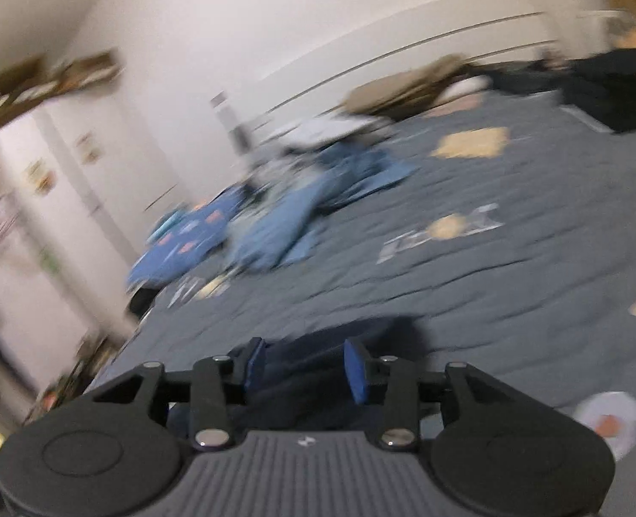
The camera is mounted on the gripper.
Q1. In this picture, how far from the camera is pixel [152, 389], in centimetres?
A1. Roughly 7.1 cm

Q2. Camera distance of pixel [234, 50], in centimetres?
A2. Roughly 163.1 cm

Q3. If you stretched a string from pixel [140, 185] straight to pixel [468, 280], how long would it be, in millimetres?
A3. Roughly 2416 mm

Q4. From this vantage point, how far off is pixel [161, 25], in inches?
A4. Roughly 62.2 in

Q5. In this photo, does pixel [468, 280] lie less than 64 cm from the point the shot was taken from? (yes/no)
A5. Yes

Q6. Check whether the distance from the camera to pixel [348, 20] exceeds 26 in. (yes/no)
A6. Yes

